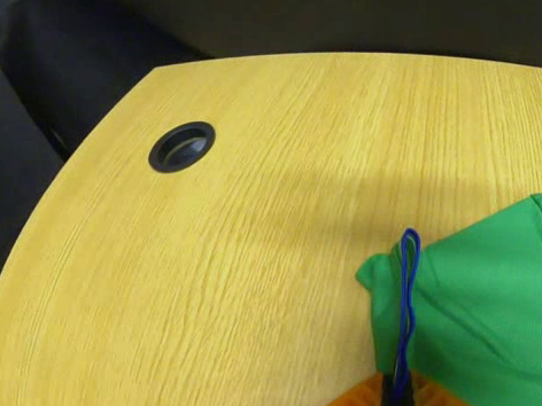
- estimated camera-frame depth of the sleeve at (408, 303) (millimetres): 138
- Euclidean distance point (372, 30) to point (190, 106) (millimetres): 174
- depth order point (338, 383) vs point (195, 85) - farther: point (195, 85)
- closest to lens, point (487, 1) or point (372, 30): point (487, 1)
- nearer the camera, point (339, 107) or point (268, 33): point (339, 107)
